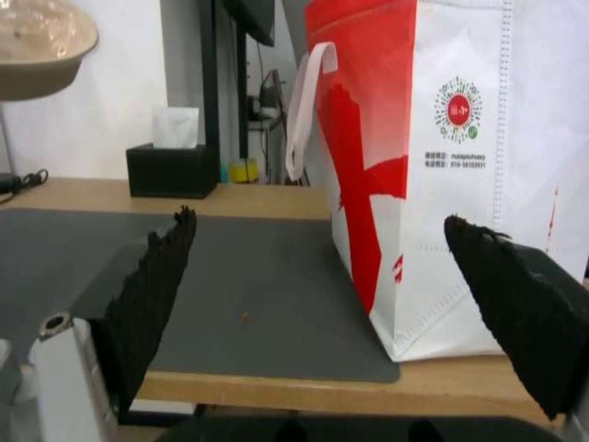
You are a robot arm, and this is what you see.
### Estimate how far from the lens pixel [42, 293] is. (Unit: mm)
417 millimeters

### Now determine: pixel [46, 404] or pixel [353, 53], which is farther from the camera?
pixel [353, 53]

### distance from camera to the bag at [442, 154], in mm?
282 millimeters

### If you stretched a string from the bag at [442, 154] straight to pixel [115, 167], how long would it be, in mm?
981 millimeters

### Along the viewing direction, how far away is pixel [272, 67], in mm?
2792 millimeters

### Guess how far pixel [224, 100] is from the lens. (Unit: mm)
1277 millimeters

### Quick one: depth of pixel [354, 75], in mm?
311 millimeters

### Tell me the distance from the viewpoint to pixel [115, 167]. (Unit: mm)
948 millimeters

